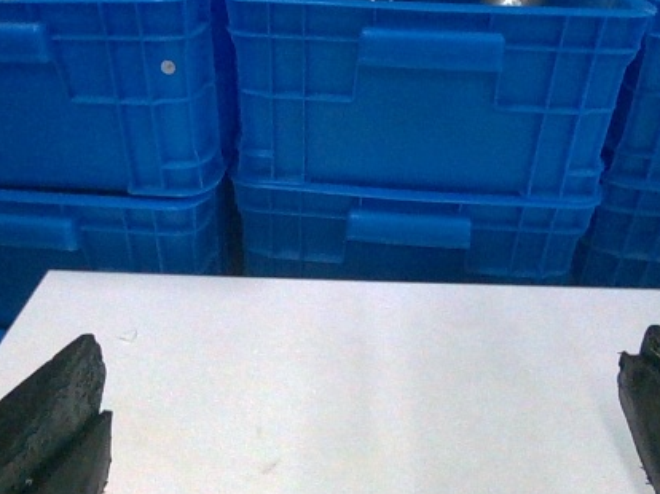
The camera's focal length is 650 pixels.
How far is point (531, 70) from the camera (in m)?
0.479
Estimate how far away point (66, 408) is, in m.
0.088
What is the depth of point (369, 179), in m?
0.543
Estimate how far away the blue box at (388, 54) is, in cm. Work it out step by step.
True size ≈ 29.1 cm
Edges: (238, 51), (628, 61)
Size in pixels = sqrt((628 - 238)^2 + (61 - 51)^2) = 390 px
Depth = focal length * true size / size in pixels = 650 * 29.1 / 390 = 48.5 cm
